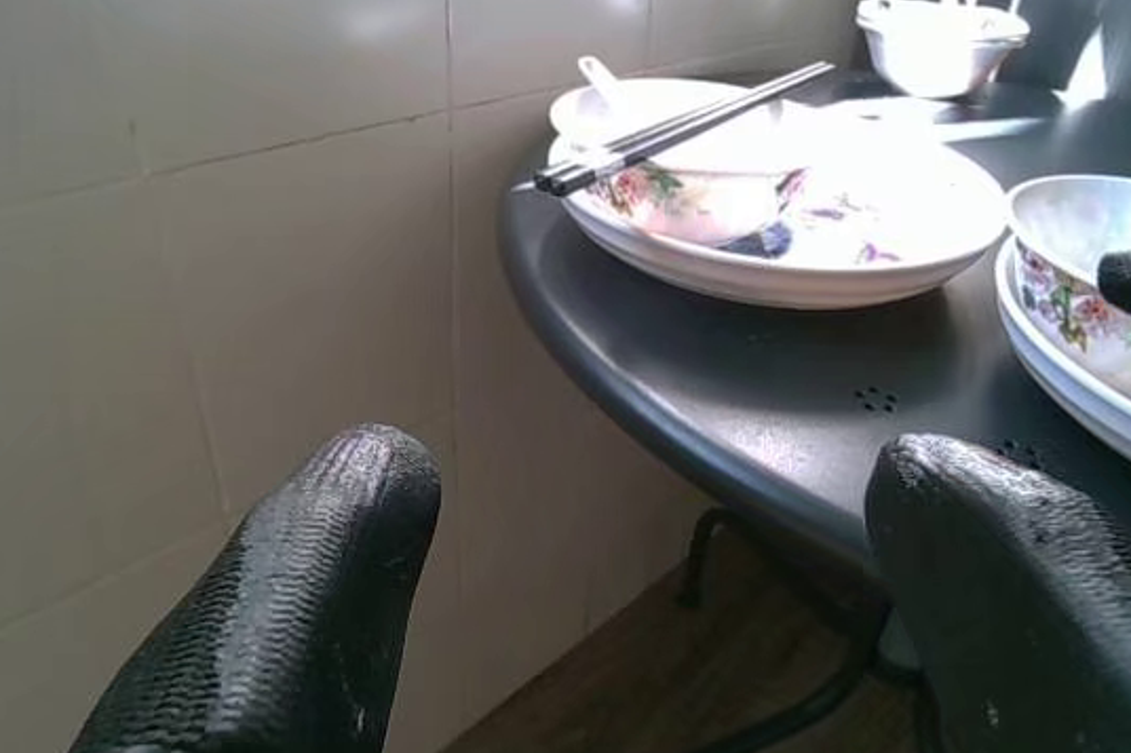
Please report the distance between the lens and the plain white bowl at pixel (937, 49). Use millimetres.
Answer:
663
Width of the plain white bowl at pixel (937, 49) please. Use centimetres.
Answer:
10.6
